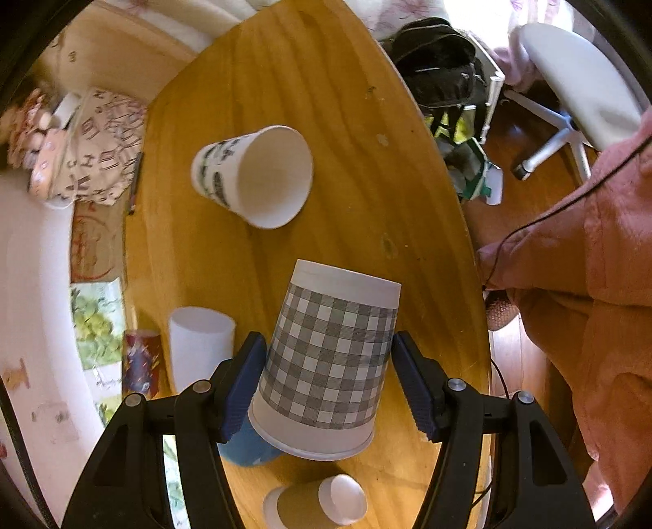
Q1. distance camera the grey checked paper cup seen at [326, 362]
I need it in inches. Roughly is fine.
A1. It's about 4 in away.

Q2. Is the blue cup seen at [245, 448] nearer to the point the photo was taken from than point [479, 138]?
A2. Yes

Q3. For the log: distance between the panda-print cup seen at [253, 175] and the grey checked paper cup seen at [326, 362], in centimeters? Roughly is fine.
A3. I get 12 cm.

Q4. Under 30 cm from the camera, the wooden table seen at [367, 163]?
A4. Yes

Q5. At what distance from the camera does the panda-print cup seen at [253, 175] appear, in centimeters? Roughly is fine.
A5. The depth is 15 cm.

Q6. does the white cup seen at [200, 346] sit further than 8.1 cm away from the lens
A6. Yes

